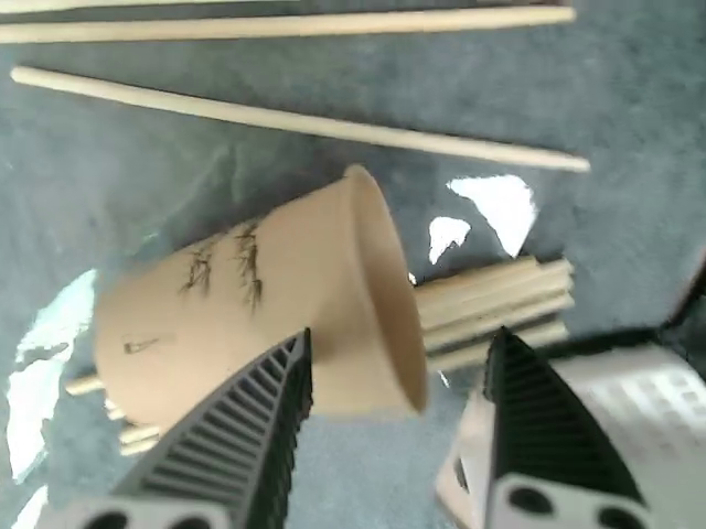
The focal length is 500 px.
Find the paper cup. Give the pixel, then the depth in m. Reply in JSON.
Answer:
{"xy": [266, 320], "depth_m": 0.139}

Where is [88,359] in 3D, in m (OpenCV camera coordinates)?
(-0.110, 0.039, 0.210)

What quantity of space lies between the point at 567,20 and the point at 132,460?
246 millimetres

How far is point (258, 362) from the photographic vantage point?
112 millimetres

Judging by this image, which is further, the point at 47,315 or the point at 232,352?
the point at 47,315

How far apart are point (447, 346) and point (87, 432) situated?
16.4 cm

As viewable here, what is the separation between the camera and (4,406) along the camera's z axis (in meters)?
0.220

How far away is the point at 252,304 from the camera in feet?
0.464

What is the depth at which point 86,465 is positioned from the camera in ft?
0.757

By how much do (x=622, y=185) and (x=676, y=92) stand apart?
3.4 cm

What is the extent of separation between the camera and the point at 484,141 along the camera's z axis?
0.171m

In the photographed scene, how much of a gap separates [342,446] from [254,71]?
158 millimetres

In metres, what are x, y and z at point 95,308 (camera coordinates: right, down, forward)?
(-0.103, 0.017, 0.200)

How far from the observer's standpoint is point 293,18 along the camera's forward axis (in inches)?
6.23

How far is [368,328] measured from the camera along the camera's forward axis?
12.5 centimetres

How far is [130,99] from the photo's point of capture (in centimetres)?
17.0

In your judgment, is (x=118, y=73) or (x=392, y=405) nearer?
(x=392, y=405)
